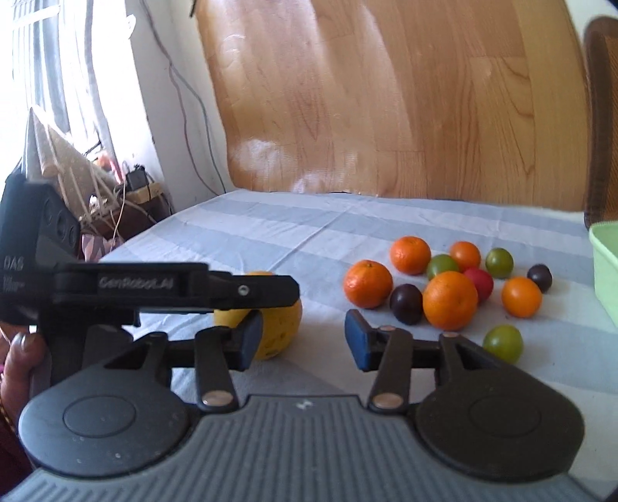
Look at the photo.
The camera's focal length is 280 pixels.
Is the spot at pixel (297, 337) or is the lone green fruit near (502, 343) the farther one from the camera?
spot at pixel (297, 337)
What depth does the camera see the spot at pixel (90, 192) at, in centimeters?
62.6
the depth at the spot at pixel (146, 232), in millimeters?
538
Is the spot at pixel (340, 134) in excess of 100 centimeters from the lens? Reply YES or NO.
NO.
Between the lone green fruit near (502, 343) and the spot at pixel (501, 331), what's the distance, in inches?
0.3
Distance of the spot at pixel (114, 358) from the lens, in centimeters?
6.6
